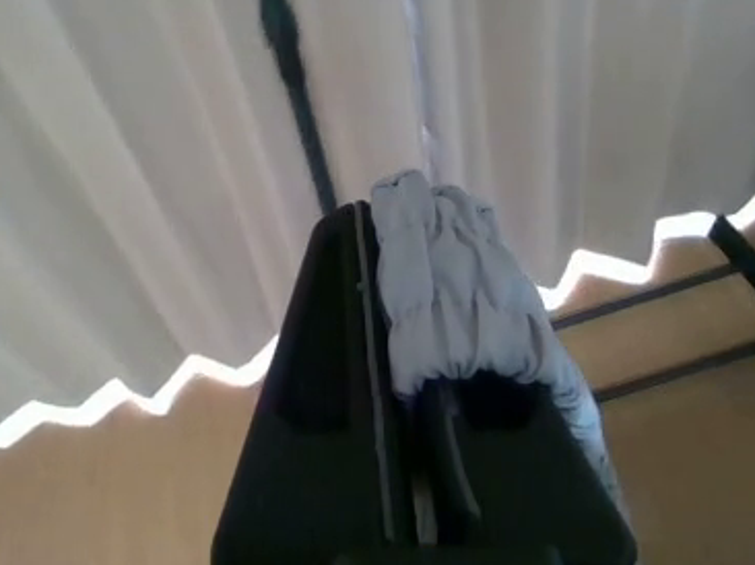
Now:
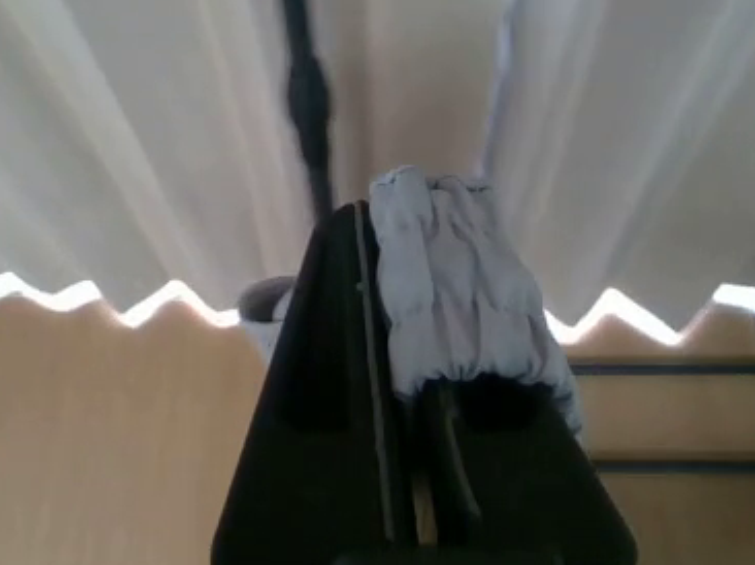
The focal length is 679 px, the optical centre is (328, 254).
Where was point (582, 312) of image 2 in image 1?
[558, 276]
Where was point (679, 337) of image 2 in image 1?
[647, 273]
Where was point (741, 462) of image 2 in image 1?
[739, 350]
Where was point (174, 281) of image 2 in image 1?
[191, 355]
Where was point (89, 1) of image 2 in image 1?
[88, 53]
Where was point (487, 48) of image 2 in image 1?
[399, 14]
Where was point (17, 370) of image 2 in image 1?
[58, 485]
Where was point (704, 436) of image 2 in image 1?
[699, 339]
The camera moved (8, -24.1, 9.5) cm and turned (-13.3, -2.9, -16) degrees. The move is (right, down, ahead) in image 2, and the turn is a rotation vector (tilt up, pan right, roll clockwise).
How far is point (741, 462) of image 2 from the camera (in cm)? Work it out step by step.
Same point in image 1: (739, 350)
Lens distortion: small
Without the rotation = (739, 350) rotated by (13.3, 2.9, 16) degrees = (755, 309)
Parallax in y = 309 - 462 = -153 px
Pixels from centre = 309 - 254 = 55 px
Depth = (focal length * move down - pixels from centre * move ahead) / parallax = (679 * (-24.1) - 55 * 9.5) / (-153) = (-16363.9 - 522.5) / (-153) = -16886.4 / (-153) = 110.4 cm
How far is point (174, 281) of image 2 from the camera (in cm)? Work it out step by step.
Same point in image 1: (191, 355)
Lens distortion: small
Without the rotation = (191, 355) rotated by (13.3, 2.9, 16) degrees = (226, 162)
Parallax in y = 162 - 281 = -119 px
Pixels from centre = 162 - 254 = -92 px
Depth = (focal length * move down - pixels from centre * move ahead) / parallax = (679 * (-24.1) - (-92) * 9.5) / (-119) = (-16363.9 - (-874)) / (-119) = -15489.9 / (-119) = 130.2 cm
